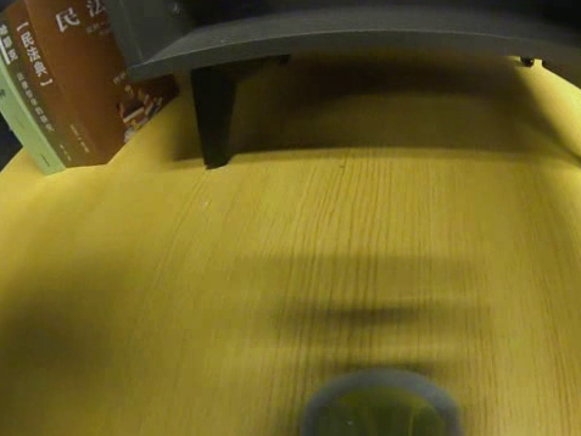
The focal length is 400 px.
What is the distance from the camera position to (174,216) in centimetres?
34.5

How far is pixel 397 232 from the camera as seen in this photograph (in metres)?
0.283

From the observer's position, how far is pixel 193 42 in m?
0.294

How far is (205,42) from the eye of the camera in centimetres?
28.3

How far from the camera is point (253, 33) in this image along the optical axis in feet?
0.894

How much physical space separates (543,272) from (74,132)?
49.6 cm

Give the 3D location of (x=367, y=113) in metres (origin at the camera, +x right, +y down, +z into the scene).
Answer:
(0.078, -0.135, 0.425)

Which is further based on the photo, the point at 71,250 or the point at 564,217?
the point at 71,250

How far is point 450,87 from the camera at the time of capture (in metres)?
0.461

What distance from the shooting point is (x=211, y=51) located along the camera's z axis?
0.870ft

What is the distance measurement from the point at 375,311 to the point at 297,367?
0.205 feet

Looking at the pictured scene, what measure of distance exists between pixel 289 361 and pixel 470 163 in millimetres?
252

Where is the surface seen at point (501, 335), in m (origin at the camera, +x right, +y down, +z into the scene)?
(0.125, 0.078, 0.204)

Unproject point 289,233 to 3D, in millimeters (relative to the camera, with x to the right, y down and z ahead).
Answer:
(-1, 13, 301)

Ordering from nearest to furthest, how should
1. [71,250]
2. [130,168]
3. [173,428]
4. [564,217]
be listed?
[173,428]
[564,217]
[71,250]
[130,168]

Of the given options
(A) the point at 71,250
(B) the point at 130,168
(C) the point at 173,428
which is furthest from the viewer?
(B) the point at 130,168

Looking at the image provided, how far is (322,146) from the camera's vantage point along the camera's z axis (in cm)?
38.5

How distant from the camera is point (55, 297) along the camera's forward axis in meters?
0.304

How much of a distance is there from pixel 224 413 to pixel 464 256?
0.645ft

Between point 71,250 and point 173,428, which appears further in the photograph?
point 71,250

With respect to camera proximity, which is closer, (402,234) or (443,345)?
(443,345)

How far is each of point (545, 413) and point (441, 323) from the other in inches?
3.53
